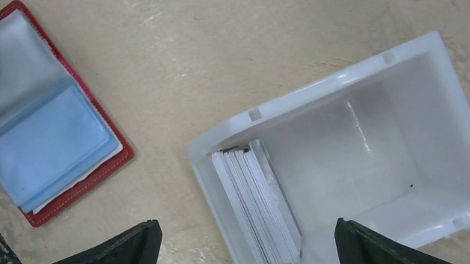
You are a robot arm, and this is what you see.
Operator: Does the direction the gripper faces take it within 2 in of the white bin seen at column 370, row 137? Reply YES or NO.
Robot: NO
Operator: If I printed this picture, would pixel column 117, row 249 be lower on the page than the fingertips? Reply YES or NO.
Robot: YES
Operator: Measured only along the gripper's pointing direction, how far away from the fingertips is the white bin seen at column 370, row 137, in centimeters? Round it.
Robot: 12 cm
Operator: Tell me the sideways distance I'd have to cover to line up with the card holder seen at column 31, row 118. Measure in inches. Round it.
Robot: left by 7 in
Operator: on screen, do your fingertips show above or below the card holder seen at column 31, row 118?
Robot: below
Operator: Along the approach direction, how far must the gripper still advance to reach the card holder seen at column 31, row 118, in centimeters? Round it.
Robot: 12 cm
